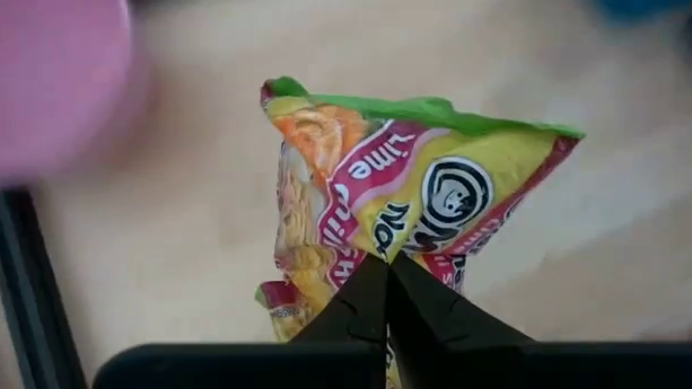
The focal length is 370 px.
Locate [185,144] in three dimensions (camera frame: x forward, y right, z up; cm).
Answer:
(25.7, -11.3, 3.5)

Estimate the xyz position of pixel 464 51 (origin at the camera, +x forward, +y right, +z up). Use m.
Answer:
(0.270, 0.088, 0.106)

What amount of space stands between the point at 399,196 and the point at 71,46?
25.5cm

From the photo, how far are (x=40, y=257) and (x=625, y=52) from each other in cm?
43.6

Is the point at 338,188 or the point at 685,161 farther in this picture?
the point at 685,161

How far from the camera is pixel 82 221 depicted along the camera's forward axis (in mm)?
247

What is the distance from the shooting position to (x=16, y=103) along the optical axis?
0.726 feet

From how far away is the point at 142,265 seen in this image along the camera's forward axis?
24.1 cm

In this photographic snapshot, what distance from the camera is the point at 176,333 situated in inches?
9.18

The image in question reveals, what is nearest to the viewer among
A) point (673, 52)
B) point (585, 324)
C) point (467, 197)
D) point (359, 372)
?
point (359, 372)

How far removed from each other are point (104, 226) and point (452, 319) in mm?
258

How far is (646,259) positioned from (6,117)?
0.412m

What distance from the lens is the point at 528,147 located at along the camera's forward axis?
0.316 ft

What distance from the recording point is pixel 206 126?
0.851ft

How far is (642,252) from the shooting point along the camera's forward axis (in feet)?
0.790

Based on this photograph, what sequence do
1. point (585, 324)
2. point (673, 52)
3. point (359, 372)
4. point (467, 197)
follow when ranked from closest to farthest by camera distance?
1. point (359, 372)
2. point (467, 197)
3. point (585, 324)
4. point (673, 52)

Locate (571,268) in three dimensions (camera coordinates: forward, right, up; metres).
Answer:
(0.239, 0.150, -0.049)

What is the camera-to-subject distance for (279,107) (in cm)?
11.0

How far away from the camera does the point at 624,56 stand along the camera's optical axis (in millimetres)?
268

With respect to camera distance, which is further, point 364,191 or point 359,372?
point 364,191

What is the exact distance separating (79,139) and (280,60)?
139mm

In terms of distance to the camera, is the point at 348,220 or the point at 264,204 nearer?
the point at 348,220

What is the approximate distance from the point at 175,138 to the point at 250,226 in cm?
8.4
